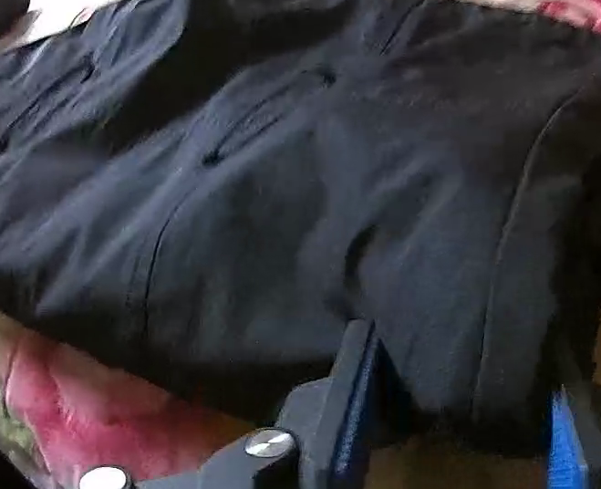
[INFO] d_depth(the spot at column 225, row 254, the spot at column 595, row 462) (m): 0.099
[INFO] the spot at column 45, row 261-to-spot at column 34, row 28 depth gap (m): 0.397
[INFO] farther object (the spot at column 11, row 192 | the spot at column 233, row 358): spot at column 11, row 192
[INFO] estimated depth of the spot at column 212, row 335 (m): 0.163
[INFO] Euclidean the spot at column 225, row 254–the spot at column 11, row 192 (m): 0.143
